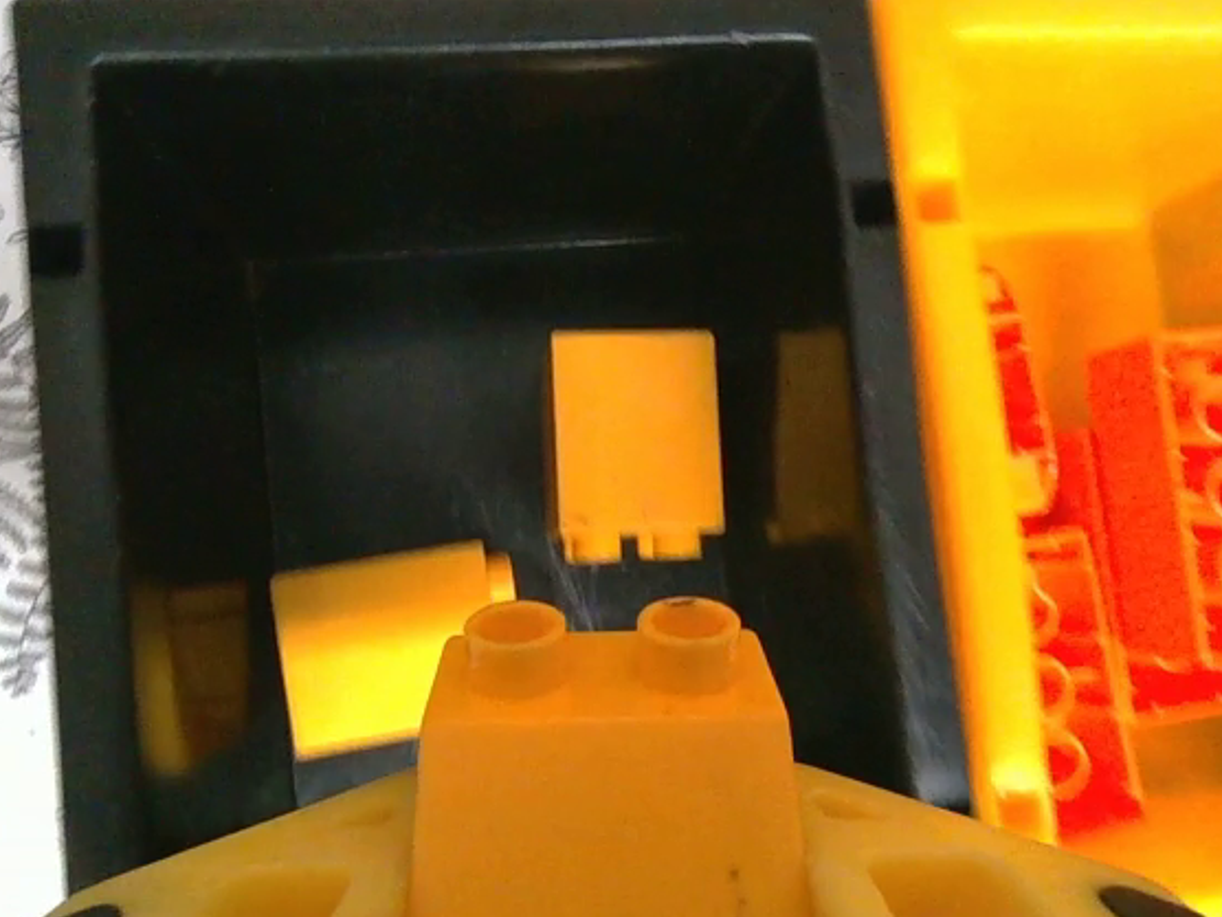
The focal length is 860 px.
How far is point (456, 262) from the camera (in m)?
0.192
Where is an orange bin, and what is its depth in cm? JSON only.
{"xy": [1089, 128], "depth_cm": 15.8}
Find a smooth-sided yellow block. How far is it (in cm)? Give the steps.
Position in the image: (638, 478)
Edges: (630, 333), (641, 555)
Span in pixels = √((641 − 630)² + (555 − 333)²) = 222 px
Real span ≈ 4.2 cm
Distance = focal length × real span / span in pixels = 860 × 4.2 / 222 = 16.3 cm
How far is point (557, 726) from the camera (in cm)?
6.8
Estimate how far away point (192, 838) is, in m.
0.123
